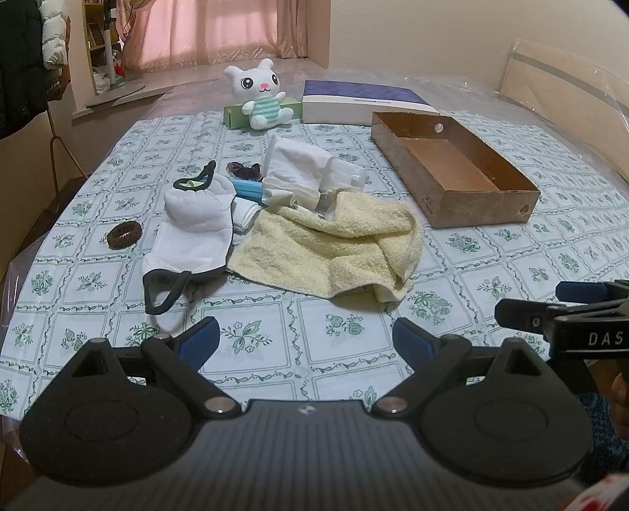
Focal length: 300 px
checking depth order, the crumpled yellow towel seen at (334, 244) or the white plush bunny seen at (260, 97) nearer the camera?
crumpled yellow towel

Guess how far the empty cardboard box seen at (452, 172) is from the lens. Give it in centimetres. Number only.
51.8

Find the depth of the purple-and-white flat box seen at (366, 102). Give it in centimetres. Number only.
65.6

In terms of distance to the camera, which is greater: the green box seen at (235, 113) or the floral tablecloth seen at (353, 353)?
green box

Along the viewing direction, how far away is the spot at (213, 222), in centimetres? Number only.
34.3

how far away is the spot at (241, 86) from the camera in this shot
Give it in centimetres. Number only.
57.4

